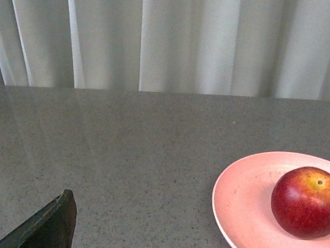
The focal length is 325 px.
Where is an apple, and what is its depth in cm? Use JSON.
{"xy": [306, 200], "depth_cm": 35.0}
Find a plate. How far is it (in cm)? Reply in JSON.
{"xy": [254, 227], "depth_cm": 39.5}
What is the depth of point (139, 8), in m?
0.664
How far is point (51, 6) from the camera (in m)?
0.672
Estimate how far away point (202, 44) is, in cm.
69.3
